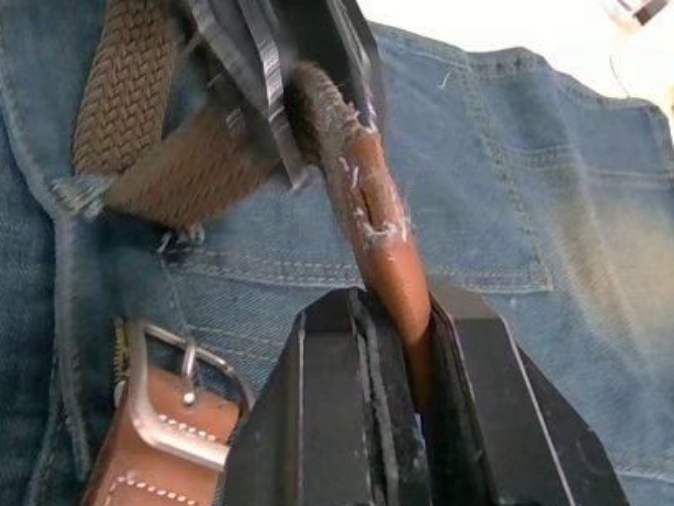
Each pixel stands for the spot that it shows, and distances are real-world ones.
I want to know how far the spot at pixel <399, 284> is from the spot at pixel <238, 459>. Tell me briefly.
~2.9 centimeters
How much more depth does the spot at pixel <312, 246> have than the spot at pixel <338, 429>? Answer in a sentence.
That's about 18.5 centimeters.
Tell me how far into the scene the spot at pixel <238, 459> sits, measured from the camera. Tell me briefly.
Close to 6.3 centimeters.
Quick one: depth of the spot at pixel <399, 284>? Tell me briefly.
Around 7.9 centimeters.
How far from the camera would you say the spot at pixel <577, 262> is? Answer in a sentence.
It's about 35.0 centimeters away.
